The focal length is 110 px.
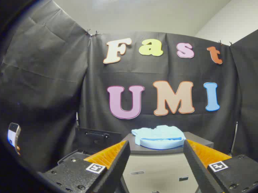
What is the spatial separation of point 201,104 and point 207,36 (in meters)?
1.507

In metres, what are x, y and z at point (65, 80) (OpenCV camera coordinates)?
(-0.524, -0.142, 0.770)

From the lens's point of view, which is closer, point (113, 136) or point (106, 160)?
point (106, 160)

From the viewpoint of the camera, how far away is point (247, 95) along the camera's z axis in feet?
1.757

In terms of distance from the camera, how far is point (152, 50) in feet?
2.930

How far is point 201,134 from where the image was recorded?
2.231 feet

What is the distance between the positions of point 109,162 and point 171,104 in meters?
0.751

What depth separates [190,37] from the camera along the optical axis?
865mm

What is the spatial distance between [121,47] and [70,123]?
885 mm

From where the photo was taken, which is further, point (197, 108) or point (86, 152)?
point (197, 108)

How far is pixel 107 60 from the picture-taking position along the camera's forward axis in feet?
3.139

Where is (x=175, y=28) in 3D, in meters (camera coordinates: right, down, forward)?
(0.746, -1.473, 1.540)

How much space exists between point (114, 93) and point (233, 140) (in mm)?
1217

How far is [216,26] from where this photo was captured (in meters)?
0.910

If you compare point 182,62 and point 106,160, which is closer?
point 106,160

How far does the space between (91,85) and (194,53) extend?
99.3 cm

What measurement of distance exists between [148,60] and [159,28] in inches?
52.94

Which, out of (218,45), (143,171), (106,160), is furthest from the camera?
(218,45)

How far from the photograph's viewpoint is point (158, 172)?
298 mm

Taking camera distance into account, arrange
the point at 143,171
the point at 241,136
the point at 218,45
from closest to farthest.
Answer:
the point at 143,171 → the point at 241,136 → the point at 218,45

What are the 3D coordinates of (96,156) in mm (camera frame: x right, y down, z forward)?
(-40, 72, 98)

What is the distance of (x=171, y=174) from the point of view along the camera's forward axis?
0.943 feet

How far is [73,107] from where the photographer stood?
2.747 feet
